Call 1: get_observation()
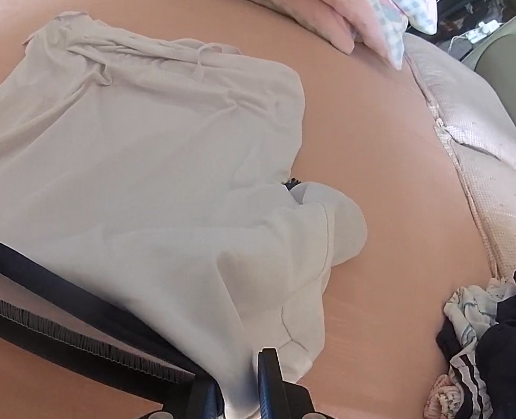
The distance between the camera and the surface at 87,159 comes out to 23.3 cm.
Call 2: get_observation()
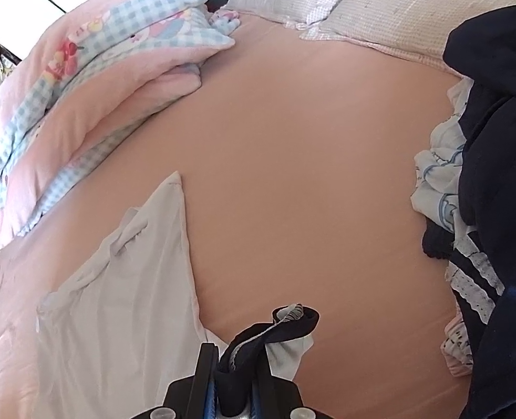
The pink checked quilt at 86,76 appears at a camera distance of 58.8 cm.
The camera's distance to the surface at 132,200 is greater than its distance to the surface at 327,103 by 14.6 cm.
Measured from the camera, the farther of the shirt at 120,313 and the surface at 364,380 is the shirt at 120,313.
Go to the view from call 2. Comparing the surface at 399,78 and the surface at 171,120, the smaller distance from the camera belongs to the surface at 399,78.
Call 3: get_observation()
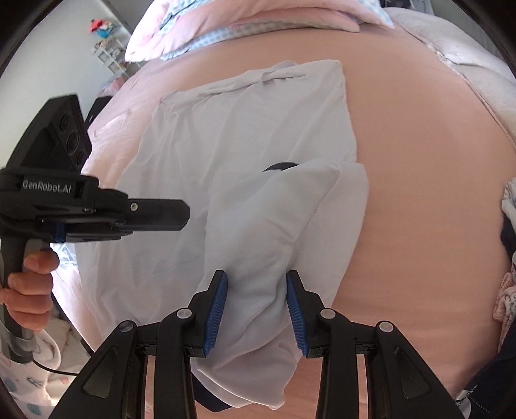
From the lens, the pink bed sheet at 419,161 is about 14.4 cm away.
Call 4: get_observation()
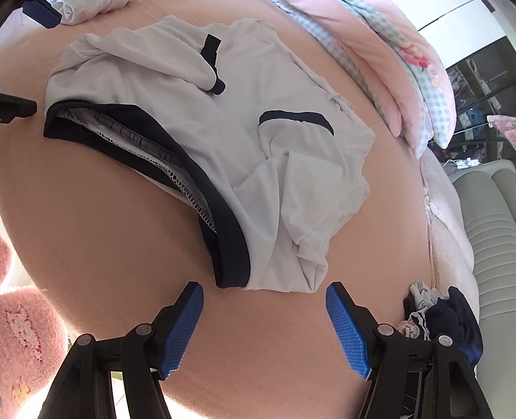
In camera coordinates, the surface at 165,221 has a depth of 13.4 cm.
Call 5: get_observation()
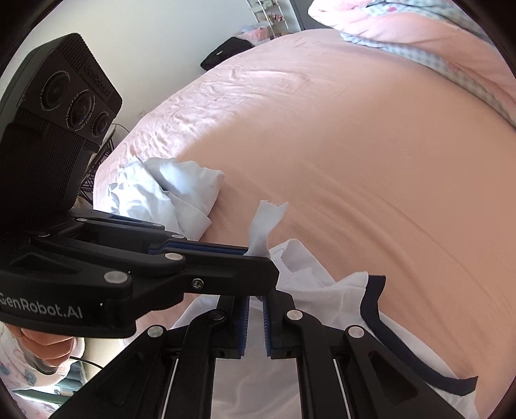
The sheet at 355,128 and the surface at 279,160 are 12.3 cm apart.
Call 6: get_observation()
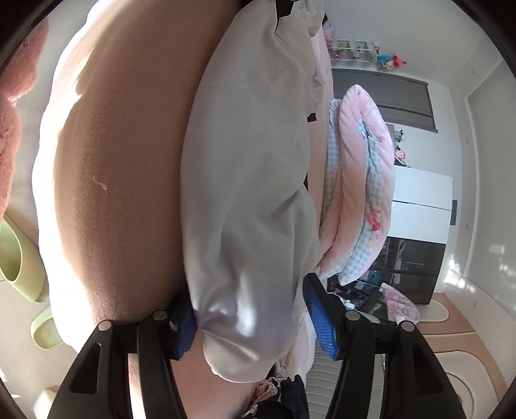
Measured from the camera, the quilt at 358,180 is 76.7 cm away.
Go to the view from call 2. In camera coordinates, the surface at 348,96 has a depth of 34.9 cm.
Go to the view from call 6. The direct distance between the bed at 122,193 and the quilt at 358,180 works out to 87.8 cm.
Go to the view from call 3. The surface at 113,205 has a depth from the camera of 9.2 cm.
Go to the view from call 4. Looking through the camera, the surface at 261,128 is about 21.4 cm away.
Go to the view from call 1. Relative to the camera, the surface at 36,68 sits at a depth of 27.5 cm.
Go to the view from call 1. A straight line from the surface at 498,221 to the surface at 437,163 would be 14.1 cm long.
